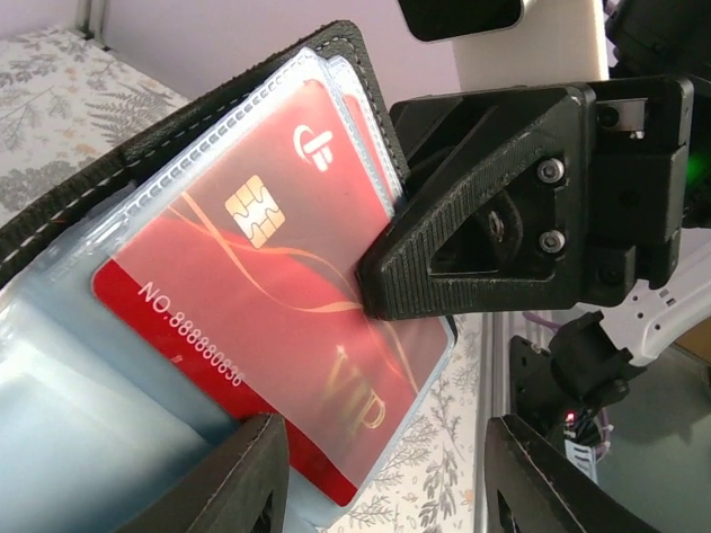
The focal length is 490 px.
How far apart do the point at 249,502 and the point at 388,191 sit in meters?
0.070

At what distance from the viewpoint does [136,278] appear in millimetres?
73

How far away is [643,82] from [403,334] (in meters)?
0.100

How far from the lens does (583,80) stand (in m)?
0.151

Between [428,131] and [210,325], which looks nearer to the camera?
[210,325]

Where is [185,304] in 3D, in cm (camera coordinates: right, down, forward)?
(-2.7, 0.6, 7.9)

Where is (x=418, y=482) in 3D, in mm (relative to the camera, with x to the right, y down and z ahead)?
(60, 204, 457)

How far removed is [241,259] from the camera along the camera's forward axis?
0.085 m

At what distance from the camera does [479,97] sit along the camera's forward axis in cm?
14.7

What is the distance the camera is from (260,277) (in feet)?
0.293

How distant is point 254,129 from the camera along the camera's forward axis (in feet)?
0.271

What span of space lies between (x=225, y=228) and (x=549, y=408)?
0.554 m

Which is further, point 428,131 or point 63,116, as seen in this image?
point 63,116

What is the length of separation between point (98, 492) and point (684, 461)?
788mm

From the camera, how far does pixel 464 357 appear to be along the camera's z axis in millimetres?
600

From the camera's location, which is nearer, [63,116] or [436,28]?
[436,28]

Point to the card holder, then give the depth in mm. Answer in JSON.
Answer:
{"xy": [69, 278], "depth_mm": 69}

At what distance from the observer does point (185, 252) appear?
0.255 feet
